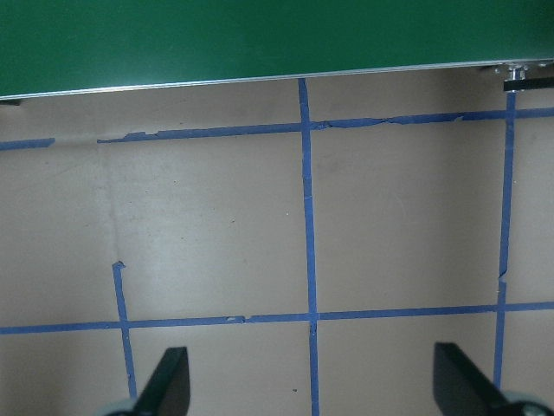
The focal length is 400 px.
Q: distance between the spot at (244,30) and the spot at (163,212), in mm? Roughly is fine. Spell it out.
two hundred thirty-five millimetres
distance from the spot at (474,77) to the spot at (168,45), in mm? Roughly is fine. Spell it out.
three hundred thirty-nine millimetres
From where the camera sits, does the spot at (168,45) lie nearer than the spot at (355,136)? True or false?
true
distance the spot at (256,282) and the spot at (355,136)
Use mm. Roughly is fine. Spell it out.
two hundred eighteen millimetres
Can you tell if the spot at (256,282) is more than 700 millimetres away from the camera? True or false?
false
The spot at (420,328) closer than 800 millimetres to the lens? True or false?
true
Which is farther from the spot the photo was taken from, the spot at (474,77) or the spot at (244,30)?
the spot at (474,77)
